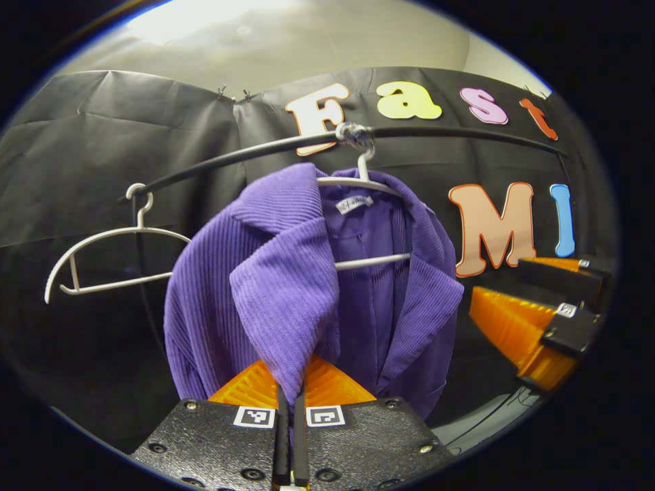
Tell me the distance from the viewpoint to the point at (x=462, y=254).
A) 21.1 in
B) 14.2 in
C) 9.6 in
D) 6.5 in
A)

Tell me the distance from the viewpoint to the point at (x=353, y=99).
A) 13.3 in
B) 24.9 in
B)

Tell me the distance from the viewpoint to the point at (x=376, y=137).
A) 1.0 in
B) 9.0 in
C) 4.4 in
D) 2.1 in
B)

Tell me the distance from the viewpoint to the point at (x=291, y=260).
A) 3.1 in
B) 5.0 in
B)

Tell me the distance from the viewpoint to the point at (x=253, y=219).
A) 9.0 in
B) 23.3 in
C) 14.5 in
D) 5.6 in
D)

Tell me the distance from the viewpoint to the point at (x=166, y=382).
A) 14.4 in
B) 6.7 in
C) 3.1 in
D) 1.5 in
A)

